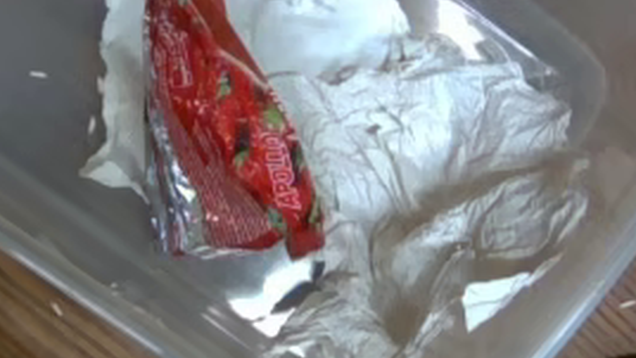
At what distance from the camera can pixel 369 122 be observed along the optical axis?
0.320 meters

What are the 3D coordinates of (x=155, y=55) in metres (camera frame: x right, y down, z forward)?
(-0.056, -0.043, 0.267)

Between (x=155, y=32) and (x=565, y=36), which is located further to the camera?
(x=565, y=36)

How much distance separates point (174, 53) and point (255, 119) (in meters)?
0.038

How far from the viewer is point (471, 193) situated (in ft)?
0.981

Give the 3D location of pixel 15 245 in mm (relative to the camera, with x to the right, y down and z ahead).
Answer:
(-97, 21, 236)

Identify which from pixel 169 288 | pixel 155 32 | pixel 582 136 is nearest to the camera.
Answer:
pixel 155 32

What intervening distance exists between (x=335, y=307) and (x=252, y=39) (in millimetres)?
110

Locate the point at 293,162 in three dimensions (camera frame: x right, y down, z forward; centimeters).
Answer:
(-1.0, -0.6, 29.3)

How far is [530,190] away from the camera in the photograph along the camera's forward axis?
0.286m

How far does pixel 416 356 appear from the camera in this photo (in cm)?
28.0

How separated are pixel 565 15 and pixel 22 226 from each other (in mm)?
234

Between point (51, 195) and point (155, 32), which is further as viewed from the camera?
point (51, 195)

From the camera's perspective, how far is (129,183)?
0.309m

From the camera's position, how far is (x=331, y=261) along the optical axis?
31.6 centimetres

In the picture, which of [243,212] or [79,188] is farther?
[79,188]

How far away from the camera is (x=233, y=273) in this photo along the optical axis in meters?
0.325

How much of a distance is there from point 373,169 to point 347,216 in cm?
2.1

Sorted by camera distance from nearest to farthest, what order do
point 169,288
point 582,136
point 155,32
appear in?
1. point 155,32
2. point 582,136
3. point 169,288

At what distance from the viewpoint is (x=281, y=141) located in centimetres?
28.8

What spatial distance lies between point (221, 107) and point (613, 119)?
0.455 feet

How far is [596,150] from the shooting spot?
0.940ft
